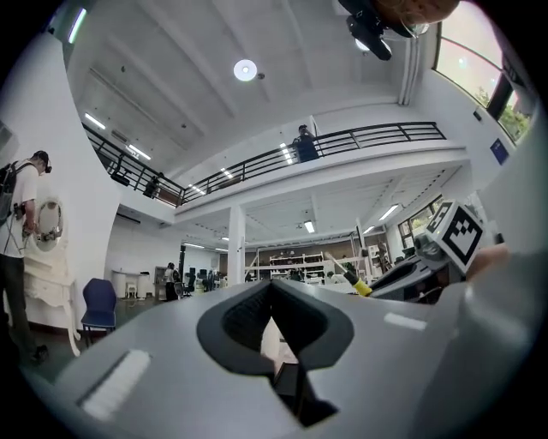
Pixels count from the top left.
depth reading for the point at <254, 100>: 3.56 meters
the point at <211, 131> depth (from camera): 4.46 meters
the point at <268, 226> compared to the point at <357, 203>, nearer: The point at <357, 203>
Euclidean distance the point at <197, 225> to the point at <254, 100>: 4.99 meters
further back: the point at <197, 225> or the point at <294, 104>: The point at <197, 225>
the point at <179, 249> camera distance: 4.90 meters
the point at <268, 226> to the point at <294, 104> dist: 4.41 meters
